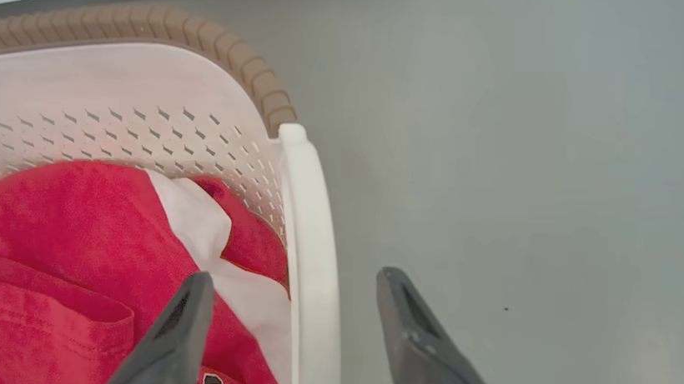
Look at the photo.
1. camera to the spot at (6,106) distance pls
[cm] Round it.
14
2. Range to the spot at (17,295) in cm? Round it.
14
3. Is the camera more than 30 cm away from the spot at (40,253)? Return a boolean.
False
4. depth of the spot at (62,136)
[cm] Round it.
15
